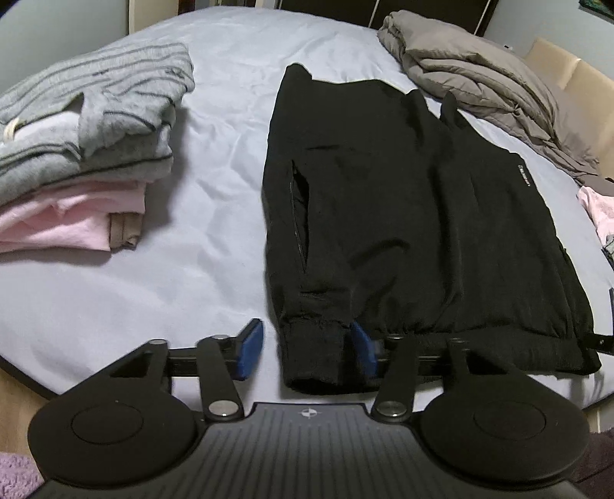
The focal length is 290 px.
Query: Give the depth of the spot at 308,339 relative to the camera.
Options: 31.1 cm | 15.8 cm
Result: 15.8 cm
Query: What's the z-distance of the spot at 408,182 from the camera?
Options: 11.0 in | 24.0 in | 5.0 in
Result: 11.0 in
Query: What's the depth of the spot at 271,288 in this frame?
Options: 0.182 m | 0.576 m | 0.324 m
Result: 0.182 m
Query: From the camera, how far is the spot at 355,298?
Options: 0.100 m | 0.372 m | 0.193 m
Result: 0.193 m
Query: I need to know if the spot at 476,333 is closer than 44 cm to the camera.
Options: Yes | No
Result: Yes
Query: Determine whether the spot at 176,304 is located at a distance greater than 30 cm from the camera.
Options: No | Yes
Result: No
